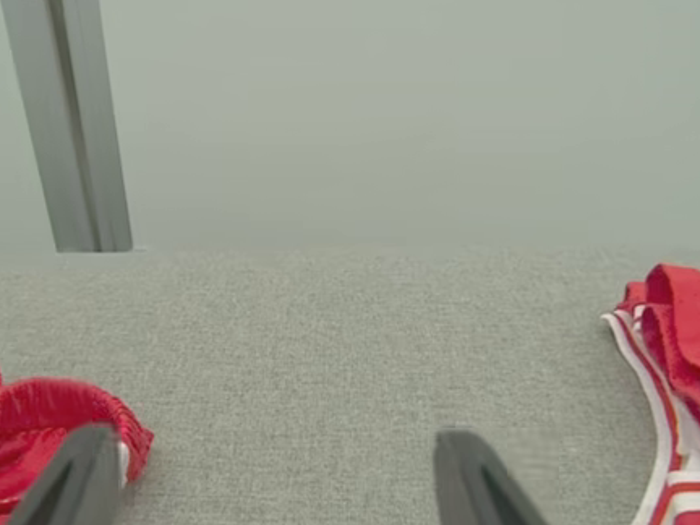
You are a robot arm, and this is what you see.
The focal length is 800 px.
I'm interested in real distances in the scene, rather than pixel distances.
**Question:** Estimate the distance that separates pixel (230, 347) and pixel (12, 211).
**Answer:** 48.5 centimeters.

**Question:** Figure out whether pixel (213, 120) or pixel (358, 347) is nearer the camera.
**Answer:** Pixel (358, 347).

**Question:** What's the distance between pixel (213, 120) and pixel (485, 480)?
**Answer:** 64.9 centimeters.

